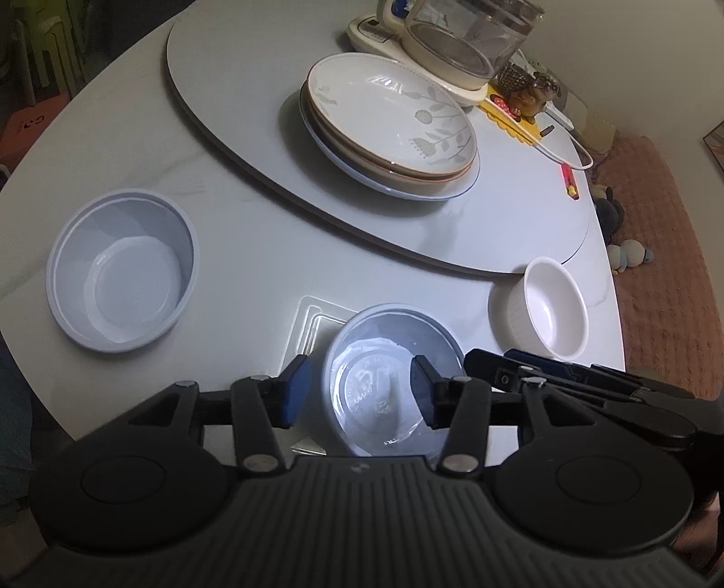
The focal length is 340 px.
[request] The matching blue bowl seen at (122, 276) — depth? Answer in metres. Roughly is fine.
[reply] about 0.22 m
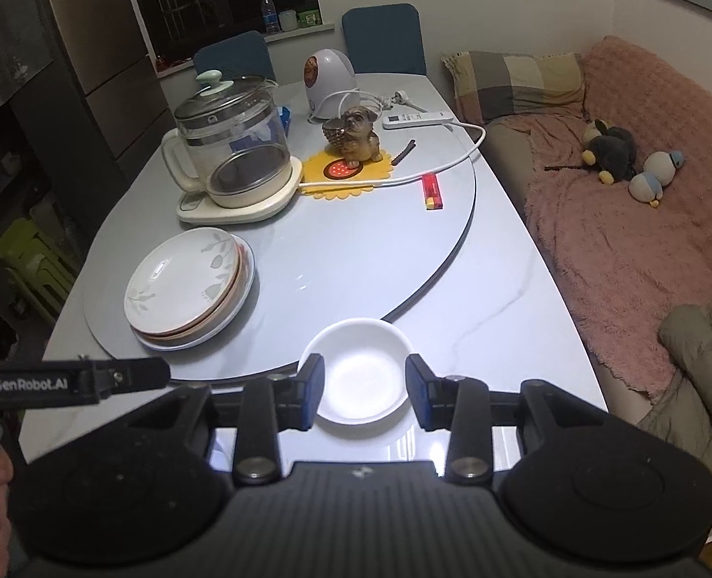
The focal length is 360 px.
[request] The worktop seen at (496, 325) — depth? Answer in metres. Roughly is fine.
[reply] about 0.41 m
